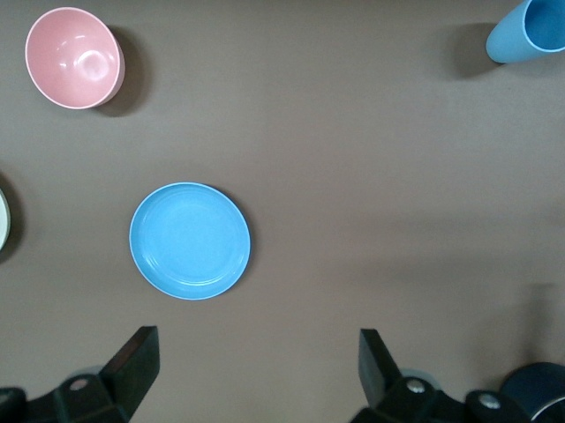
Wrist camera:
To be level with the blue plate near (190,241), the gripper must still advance 412 mm.
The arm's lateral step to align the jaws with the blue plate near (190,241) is 145 mm left.
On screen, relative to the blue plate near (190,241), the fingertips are lower.
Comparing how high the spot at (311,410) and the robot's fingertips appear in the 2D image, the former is lower.
